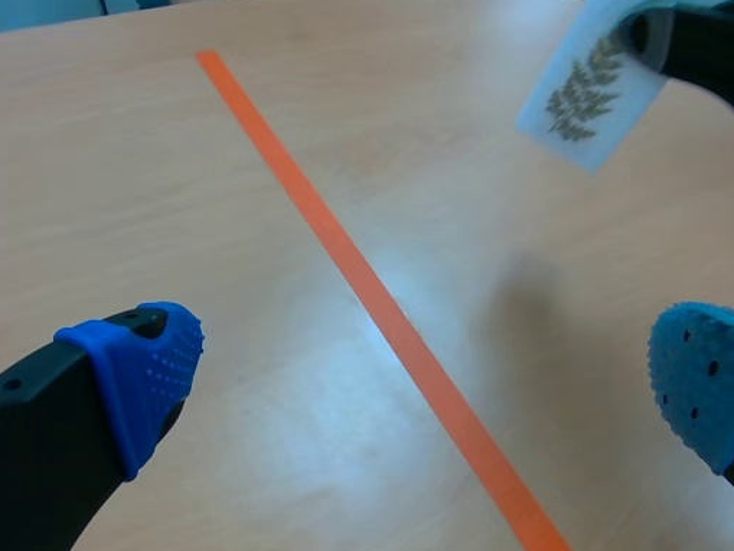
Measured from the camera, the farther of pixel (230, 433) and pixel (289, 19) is pixel (289, 19).
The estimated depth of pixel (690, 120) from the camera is 19.4 inches.
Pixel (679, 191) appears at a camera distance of 17.1 inches.
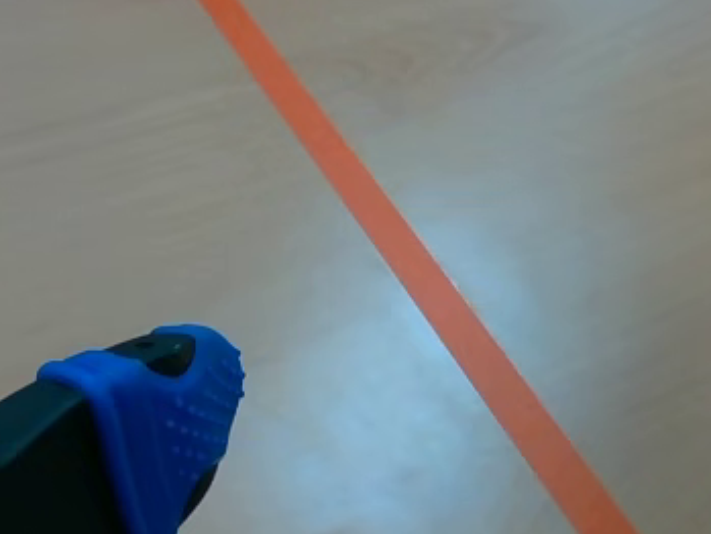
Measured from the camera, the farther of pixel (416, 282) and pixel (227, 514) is pixel (416, 282).
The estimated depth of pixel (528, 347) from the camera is 12.7 inches.
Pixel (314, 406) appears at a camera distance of 12.1 inches.
